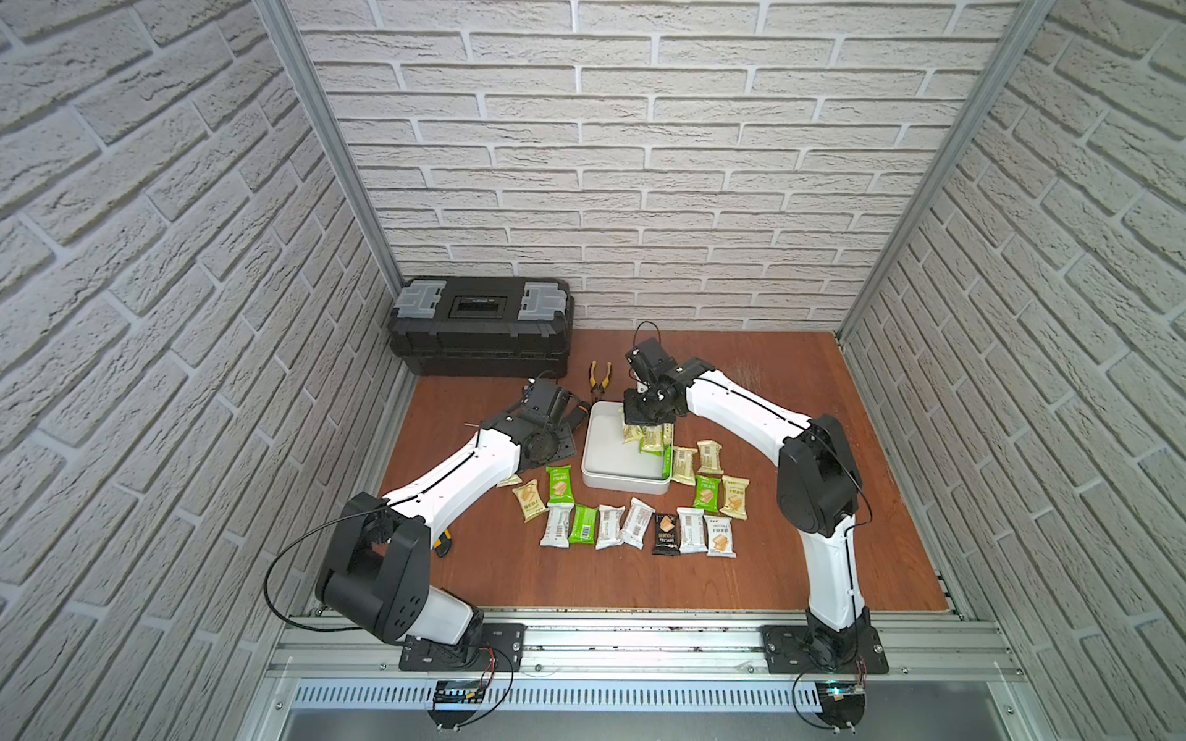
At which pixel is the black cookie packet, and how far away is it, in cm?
(666, 527), 87.4 cm
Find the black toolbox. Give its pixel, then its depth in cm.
(501, 327), 100.7 cm
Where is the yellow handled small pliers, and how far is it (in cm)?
(597, 393), 109.2 cm
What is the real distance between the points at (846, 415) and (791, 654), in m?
0.554
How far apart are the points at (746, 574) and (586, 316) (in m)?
0.740
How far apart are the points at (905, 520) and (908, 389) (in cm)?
29.3
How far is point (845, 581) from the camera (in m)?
0.609
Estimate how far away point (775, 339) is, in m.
1.231
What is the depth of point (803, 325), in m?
1.257
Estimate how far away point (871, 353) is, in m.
1.165
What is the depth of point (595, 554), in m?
0.859
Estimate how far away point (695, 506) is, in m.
0.911
